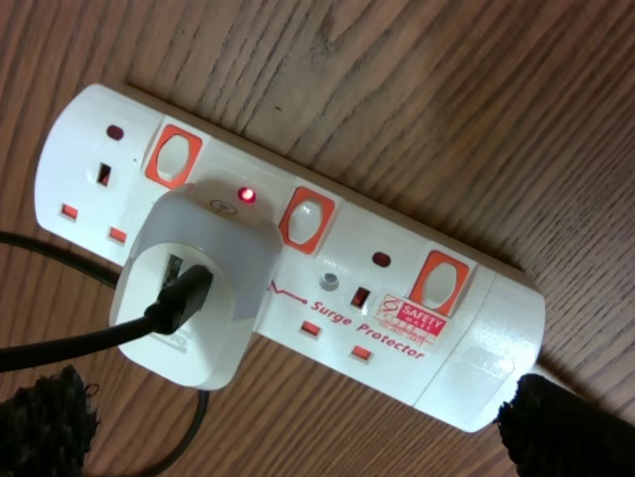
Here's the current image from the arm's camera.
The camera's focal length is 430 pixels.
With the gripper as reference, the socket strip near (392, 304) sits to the right.
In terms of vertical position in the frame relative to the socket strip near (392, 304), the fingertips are further down.
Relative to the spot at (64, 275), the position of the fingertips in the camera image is lower.
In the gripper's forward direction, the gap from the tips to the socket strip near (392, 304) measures 0.061 m.
